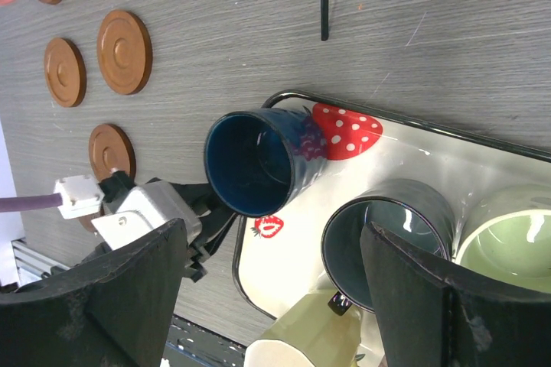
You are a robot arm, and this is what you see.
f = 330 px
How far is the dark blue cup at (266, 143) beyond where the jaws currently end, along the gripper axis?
17.1 centimeters.
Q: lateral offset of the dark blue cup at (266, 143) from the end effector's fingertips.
1.0 centimeters to the left.
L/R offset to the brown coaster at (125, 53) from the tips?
20.9 centimeters to the left.
